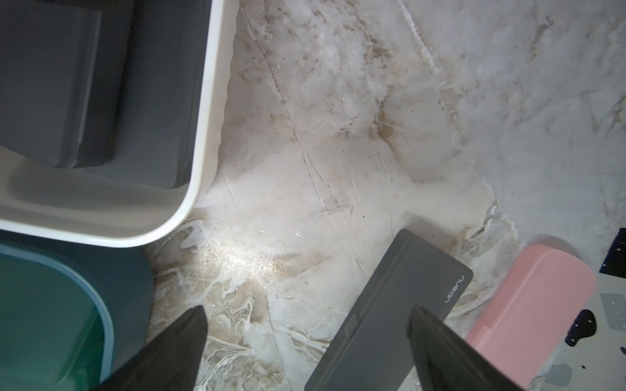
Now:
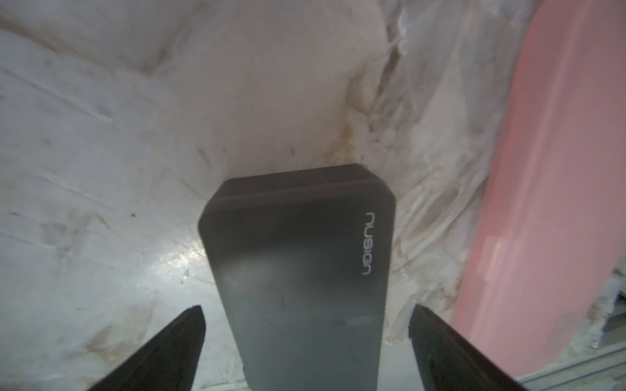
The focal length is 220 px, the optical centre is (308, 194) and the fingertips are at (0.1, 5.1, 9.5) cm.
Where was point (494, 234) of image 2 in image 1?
[487, 325]
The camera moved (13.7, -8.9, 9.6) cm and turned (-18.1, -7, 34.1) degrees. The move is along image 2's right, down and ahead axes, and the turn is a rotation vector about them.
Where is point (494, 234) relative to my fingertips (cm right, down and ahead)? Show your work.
Match in image 1: (487, 325)
Lens distortion: small, but non-square pixels can throw off triangulation
Depth by eye: about 10.7 cm
Right of the camera: about 9.1 cm
Down from the camera: about 1.8 cm
Offset = (right, down, depth) - fingertips = (9.1, 1.8, 10.7) - (0.1, 5.1, 9.5) = (9.0, -3.3, 1.2) cm
Between the fingers? no
